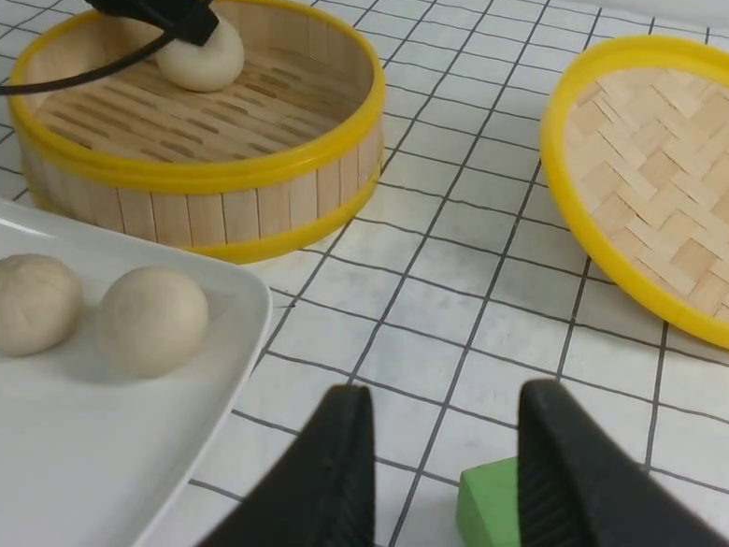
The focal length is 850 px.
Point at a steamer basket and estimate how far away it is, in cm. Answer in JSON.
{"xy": [232, 171], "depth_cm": 44.1}
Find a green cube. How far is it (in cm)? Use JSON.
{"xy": [486, 515], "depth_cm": 32.2}
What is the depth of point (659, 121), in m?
0.517
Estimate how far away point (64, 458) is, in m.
0.367
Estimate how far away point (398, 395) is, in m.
0.409
